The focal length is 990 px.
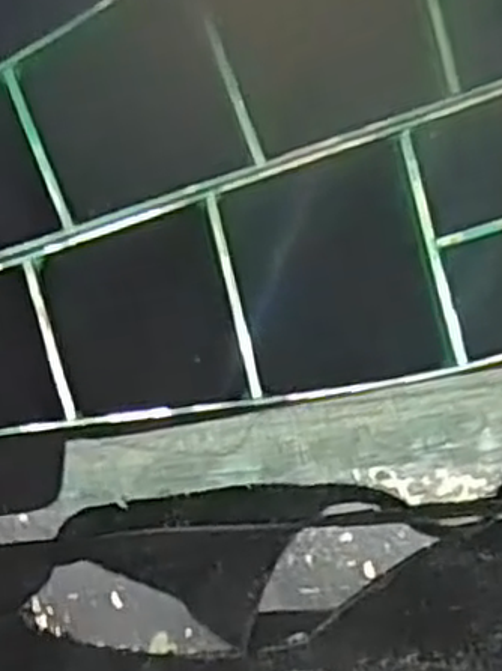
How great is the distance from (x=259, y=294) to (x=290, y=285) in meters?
0.019

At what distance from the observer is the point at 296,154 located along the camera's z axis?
0.437 m

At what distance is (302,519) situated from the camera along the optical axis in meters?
0.487

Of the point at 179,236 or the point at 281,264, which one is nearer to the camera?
the point at 179,236

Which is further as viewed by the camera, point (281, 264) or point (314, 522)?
point (281, 264)

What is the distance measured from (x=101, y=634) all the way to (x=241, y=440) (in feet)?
0.406

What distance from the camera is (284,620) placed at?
1.581 feet

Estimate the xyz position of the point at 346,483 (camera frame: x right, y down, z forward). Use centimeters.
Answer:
(4.6, 7.3, 48.8)

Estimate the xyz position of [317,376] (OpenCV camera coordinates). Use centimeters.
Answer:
(3.8, 2.5, 59.0)

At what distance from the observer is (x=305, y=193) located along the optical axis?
1.884 ft

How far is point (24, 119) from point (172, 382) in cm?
13.3

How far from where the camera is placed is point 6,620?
1.581ft

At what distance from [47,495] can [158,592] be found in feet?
0.252

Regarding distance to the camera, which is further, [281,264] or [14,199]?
[281,264]

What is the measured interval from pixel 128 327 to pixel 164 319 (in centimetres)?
1.7

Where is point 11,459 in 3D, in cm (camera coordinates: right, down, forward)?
(-11.4, 5.9, 45.9)

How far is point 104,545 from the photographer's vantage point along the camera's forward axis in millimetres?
473

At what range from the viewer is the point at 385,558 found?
0.491 m

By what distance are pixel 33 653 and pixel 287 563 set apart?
0.137 metres

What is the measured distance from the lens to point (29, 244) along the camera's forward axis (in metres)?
0.429

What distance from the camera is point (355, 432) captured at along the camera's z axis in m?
0.468
